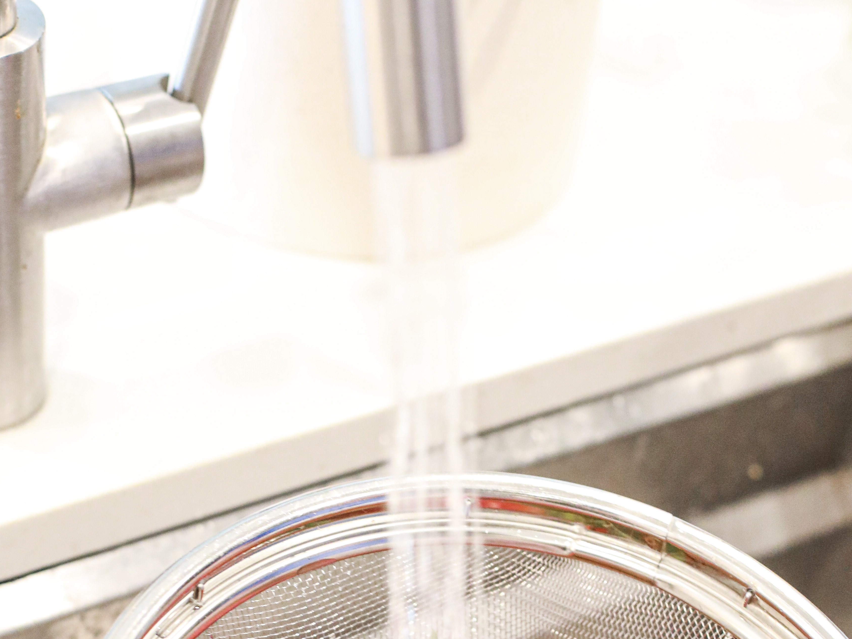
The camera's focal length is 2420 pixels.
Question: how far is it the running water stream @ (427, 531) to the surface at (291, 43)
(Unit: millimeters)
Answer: approx 166mm

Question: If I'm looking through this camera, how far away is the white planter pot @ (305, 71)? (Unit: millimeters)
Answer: It's about 770mm away.

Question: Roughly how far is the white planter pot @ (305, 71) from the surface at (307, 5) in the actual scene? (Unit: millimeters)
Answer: About 23mm apart.

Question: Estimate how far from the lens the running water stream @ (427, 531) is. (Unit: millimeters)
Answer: The camera is 727mm from the running water stream @ (427, 531).

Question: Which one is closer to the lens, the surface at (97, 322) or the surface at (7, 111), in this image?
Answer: The surface at (7, 111), I think.

